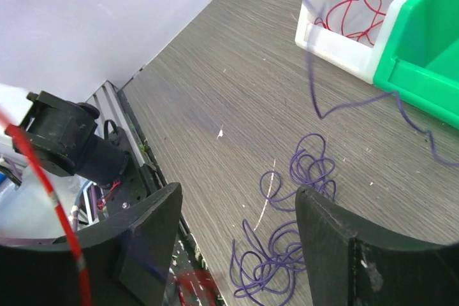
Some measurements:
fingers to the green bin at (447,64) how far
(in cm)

Approx. 24.4 centimetres.

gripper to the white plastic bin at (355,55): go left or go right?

Right.

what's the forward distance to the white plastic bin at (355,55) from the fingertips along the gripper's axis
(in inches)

Approx. 6.4 inches.

